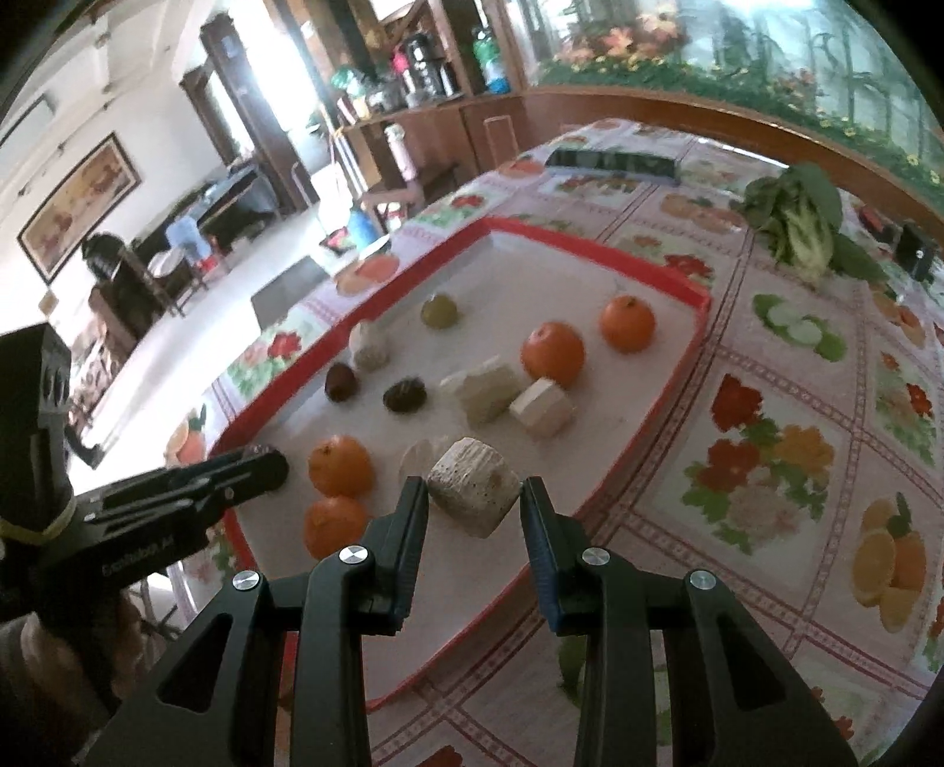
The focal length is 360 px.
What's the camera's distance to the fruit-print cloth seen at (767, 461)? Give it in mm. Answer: 140 millimeters
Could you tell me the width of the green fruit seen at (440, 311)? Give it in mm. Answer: 26 millimeters
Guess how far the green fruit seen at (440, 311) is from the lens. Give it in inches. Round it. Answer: 10 inches
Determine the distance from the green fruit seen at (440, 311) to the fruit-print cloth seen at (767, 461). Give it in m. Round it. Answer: 0.22 meters
